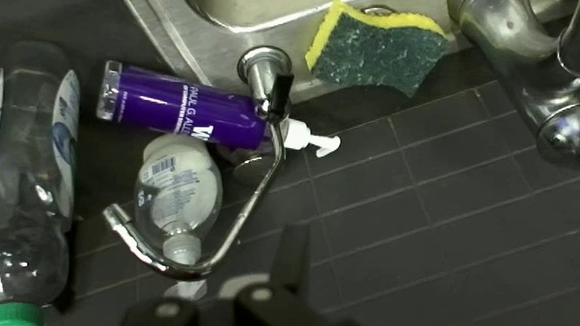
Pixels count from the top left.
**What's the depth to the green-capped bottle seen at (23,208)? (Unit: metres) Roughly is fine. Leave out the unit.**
0.39

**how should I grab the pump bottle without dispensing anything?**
Grip the body, avoid the pump head.

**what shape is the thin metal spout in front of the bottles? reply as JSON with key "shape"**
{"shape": "curved hook"}

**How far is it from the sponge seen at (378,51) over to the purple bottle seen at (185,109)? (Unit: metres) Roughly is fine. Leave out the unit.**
0.17

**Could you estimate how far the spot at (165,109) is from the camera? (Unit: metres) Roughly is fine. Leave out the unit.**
0.44

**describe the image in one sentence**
A view down onto a dark tiled counter by a metal sink, with a purple pump bottle, clear plastic bottles, a yellow and green sponge and metal faucets.

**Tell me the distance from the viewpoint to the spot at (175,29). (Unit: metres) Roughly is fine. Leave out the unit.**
0.44

